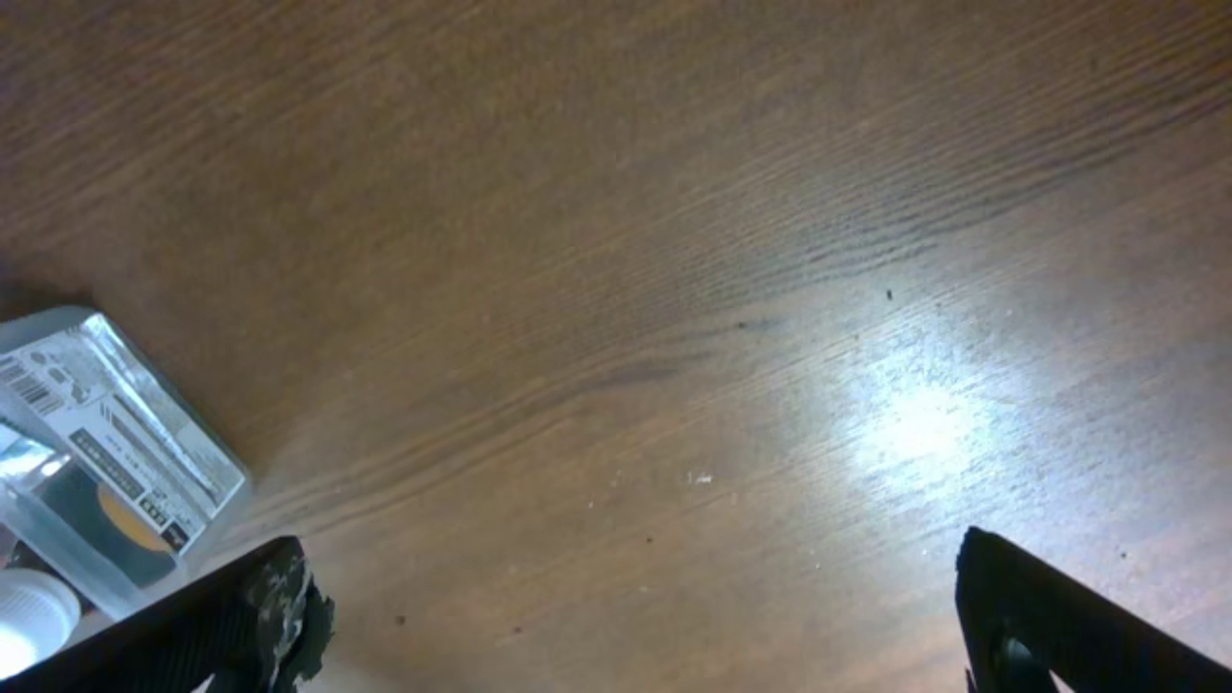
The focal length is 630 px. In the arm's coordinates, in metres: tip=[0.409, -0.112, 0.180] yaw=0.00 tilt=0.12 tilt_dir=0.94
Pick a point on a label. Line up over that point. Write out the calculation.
Label: pixel (74, 374)
Spot straight below the gripper: (582, 283)
Error right in the picture ~ -0.188 m
Error up in the picture ~ -0.022 m
Picture right, in the arm's axes = (cos(yaw), sin(yaw)) = (cos(0.00), sin(0.00)) = (1.000, 0.000)
Picture up, in the arm's axes = (-sin(yaw), cos(yaw)) = (0.000, 1.000)
Move = error right * picture right + error up * picture up = -0.188 * (1.000, 0.000) + (-0.022) * (0.000, 1.000) = (-0.188, -0.022) m
Goal = tip + move = (0.409, -0.112) + (-0.188, -0.022) = (0.221, -0.134) m
Distance to move = sqrt((-0.188)**2 + (-0.022)**2) = 0.189 m
Lined up before the move (within 0.02 m)? 0.189 >= 0.02, so no
